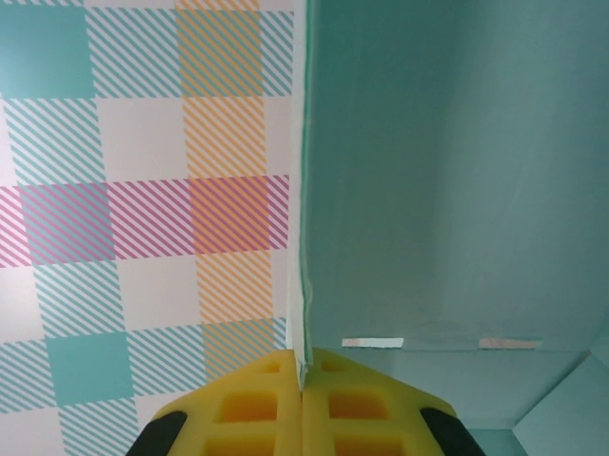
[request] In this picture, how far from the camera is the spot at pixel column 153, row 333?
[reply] 443 millimetres.
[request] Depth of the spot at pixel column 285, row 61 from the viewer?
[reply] 408 millimetres.
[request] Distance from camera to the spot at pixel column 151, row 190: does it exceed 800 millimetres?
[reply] No.
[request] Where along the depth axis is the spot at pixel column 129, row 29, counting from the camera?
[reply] 380 millimetres.
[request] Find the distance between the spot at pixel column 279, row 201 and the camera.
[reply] 436 millimetres.
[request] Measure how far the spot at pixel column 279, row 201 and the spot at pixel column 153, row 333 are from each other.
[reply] 217 millimetres.
